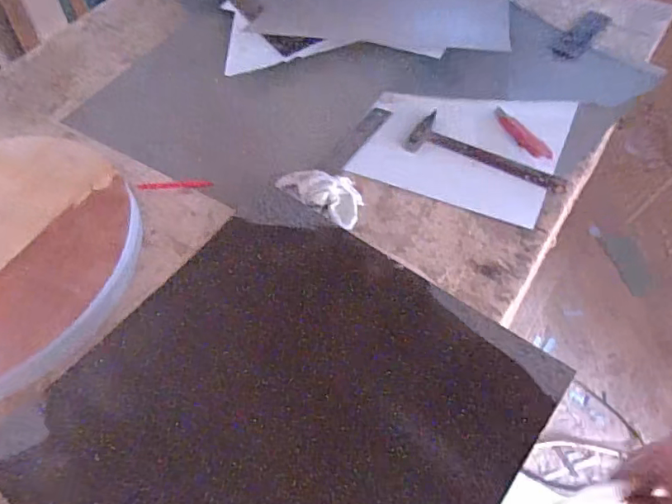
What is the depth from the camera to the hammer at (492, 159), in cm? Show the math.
Edges: (405, 139), (566, 185)
Actual size across the view: about 29.2 cm
Size in pixels = sqrt((566 - 405)^2 + (185 - 139)^2) = 167 px
Focal length: about 510 px
Distance from the camera = focal length * actual size / size in pixels = 510 * 29.2 / 167 = 89.2 cm
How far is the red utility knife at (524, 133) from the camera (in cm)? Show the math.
Edges: (494, 111), (552, 159)
Actual size across the view: about 13.4 cm
Size in pixels = sqrt((552 - 494)^2 + (159 - 111)^2) = 75 px
Distance from the camera = focal length * actual size / size in pixels = 510 * 13.4 / 75 = 91.1 cm
